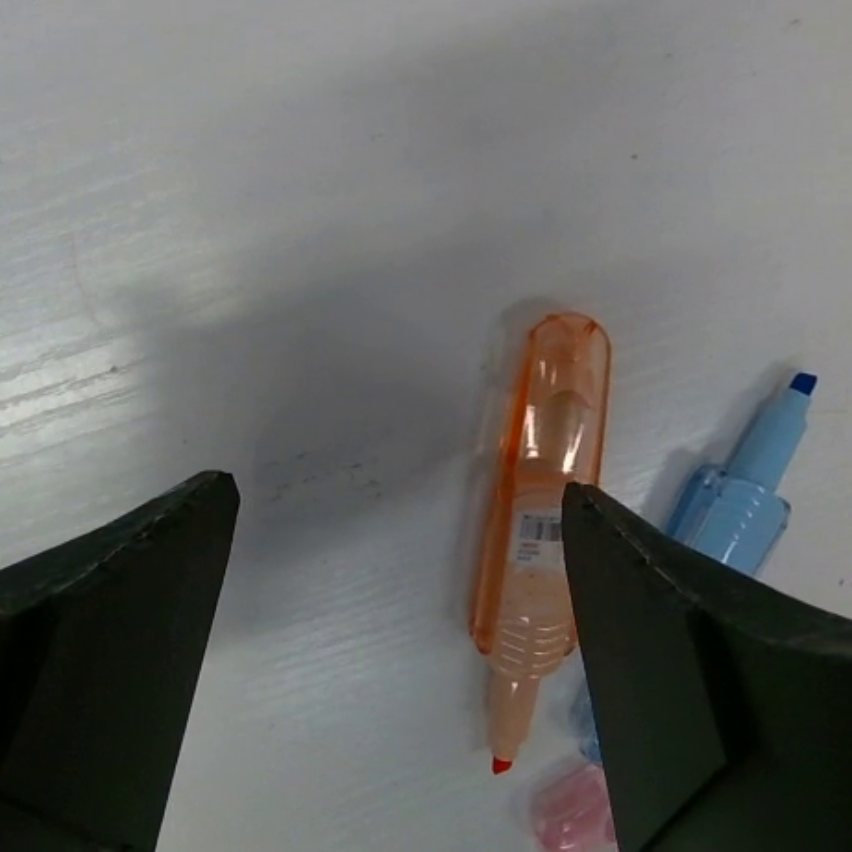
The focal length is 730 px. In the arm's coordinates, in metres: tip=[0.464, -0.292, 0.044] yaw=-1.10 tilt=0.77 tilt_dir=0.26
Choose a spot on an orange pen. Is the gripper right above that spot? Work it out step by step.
Orange pen: pixel (553, 444)
Where the gripper would land: (377, 471)
Gap right in the picture ≈ 0.042 m
Gap up in the picture ≈ 0.007 m
Picture right, in the arm's axes = (cos(yaw), sin(yaw)) = (cos(-1.10), sin(-1.10)) = (0.454, -0.891)
Picture up, in the arm's axes = (-sin(yaw), cos(yaw)) = (0.891, 0.454)
Move = gap right * picture right + gap up * picture up = 0.042 * (0.454, -0.891) + 0.007 * (0.891, 0.454) = (0.025, -0.034) m
New position = tip + move = (0.464, -0.292) + (0.025, -0.034) = (0.489, -0.326) m
Distance to move = sqrt(0.025^2 + (-0.034)^2) = 0.042 m
Lined up (within 0.02 m)? 0.042 >= 0.02, so no
